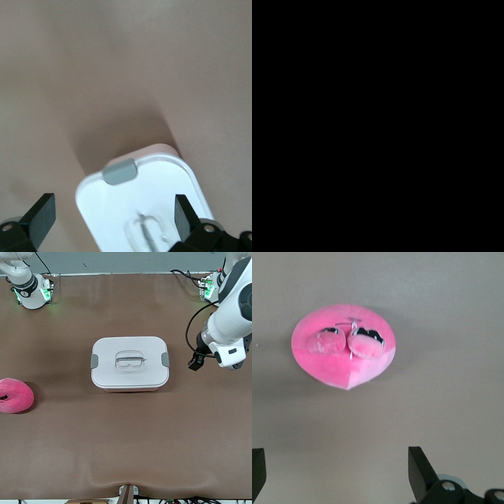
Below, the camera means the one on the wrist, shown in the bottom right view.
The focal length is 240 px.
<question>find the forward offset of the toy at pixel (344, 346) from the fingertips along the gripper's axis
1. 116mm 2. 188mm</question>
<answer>2</answer>
